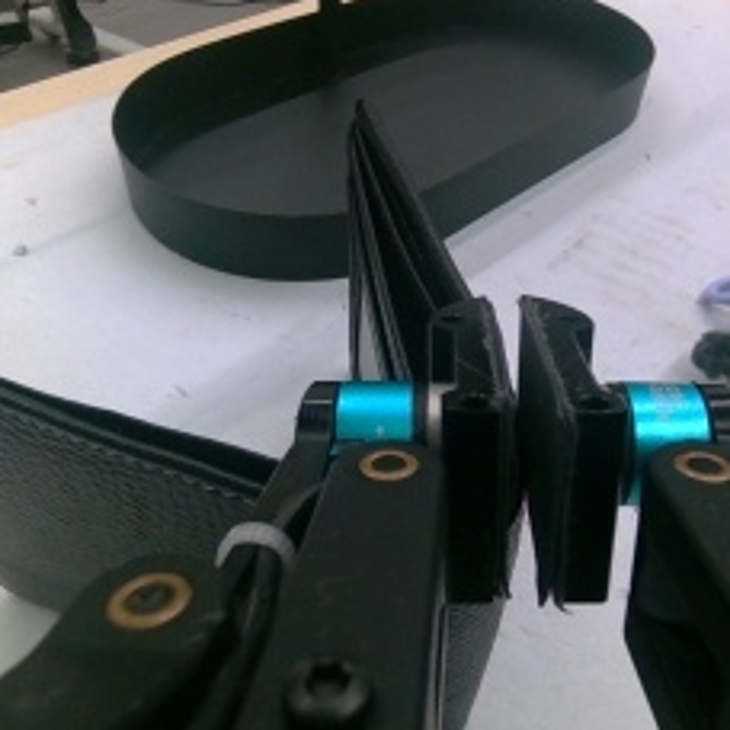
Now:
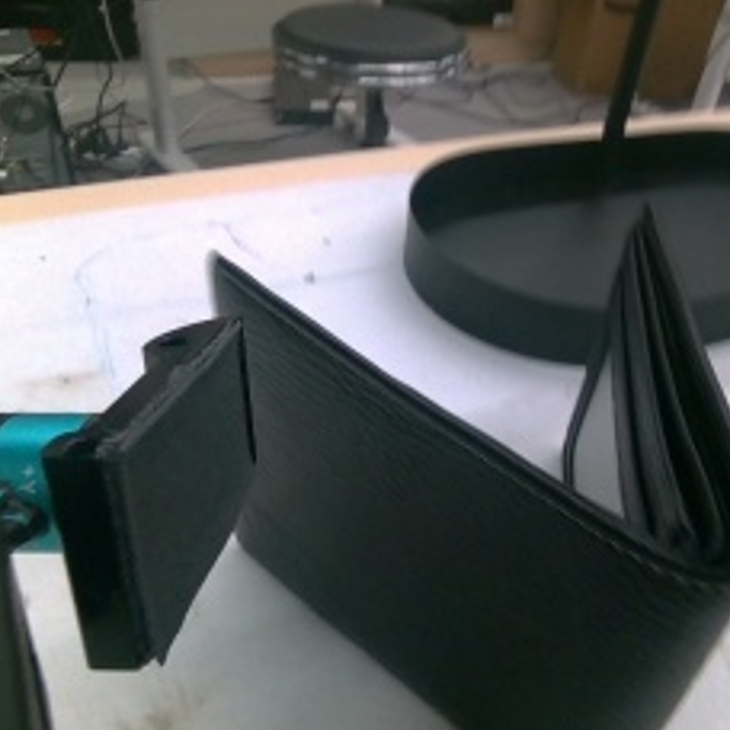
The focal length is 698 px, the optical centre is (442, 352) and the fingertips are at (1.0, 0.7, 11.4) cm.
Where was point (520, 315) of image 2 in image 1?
[271, 239]
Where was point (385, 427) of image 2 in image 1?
[88, 471]
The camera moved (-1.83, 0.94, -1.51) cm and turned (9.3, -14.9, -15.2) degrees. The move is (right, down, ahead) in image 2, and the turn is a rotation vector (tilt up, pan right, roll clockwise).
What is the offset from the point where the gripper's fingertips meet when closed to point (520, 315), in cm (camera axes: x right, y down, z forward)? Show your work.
Same point in image 1: (271, 239)
Lens distortion: small
Without the rotation = (271, 239) rotated by (-9.3, 14.9, 15.2) degrees = (475, 338)
Disparity in x = 475 - 520 = -45 px
Pixels from centre = 475 - 442 = 33 px
Depth = (focal length * move right - pixels from centre * move ahead) / disparity = (698 * (-1.83) - 33 * (-1.51)) / (-45) = (-1277.34 - (-49.83)) / (-45) = -1227.51 / (-45) = 27.3 cm
Right of the camera = (x - centre x) * depth / focal length = (520 - 442) * 27.3 / 698 = 3.1 cm
Down from the camera = (y - centre y) * depth / focal length = (315 - 352) * 27.3 / 698 = -1.4 cm
Offset = (right, down, depth) - fingertips = (3.1, -1.4, 27.3) - (1.0, 0.7, 11.4) = (2.1, -2.1, 15.9) cm
If I closed now, would that point be between the fingertips? no
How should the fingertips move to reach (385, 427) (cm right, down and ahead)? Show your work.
Same point in image 1: (88, 471)
Lens distortion: small
Without the rotation = (88, 471) rotated by (-9.3, 14.9, 15.2) degrees = (254, 504)
Disparity in x = 254 - 385 = -131 px
Pixels from centre = 254 - 442 = -188 px
Depth = (focal length * move right - pixels from centre * move ahead) / disparity = (698 * (-1.83) - (-188) * (-1.51)) / (-131) = (-1277.34 - 283.88) / (-131) = -1561.22 / (-131) = 11.9 cm
Right of the camera = (x - centre x) * depth / focal length = (385 - 442) * 11.9 / 698 = -1.0 cm
Down from the camera = (y - centre y) * depth / focal length = (427 - 352) * 11.9 / 698 = 1.3 cm
Offset = (right, down, depth) - fingertips = (-1.0, 1.3, 11.9) - (1.0, 0.7, 11.4) = (-2.0, 0.6, 0.5) cm
If I closed now, would that point be between the fingertips? yes
